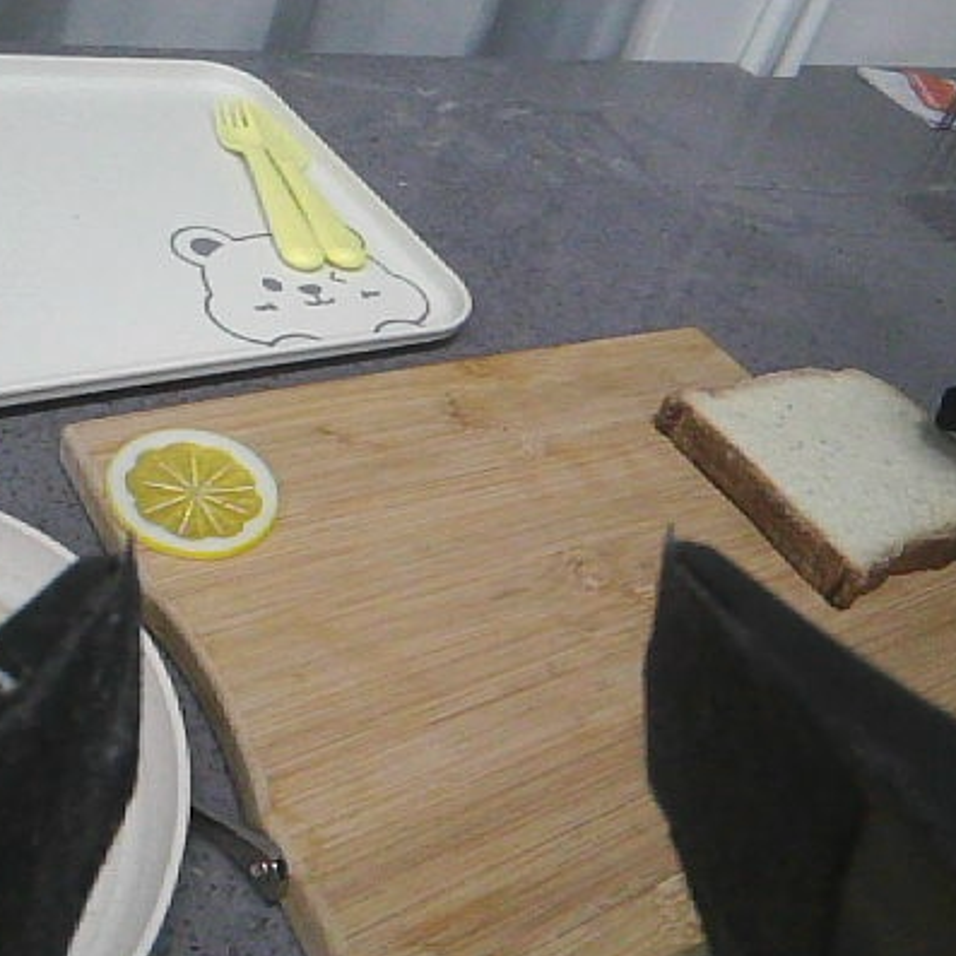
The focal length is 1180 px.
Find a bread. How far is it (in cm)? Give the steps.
Position in the image: (839, 468)
Edge pixels: (750, 378), (937, 565)
Apparent size = √((937 − 750)² + (565 − 378)²) = 264 px
Actual size ≈ 10.7 cm
Distance from the camera = focal length × actual size / apparent size = 1180 × 10.7 / 264 = 47.8 cm
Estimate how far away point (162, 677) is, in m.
0.323
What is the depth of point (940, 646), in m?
0.446
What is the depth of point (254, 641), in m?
0.357
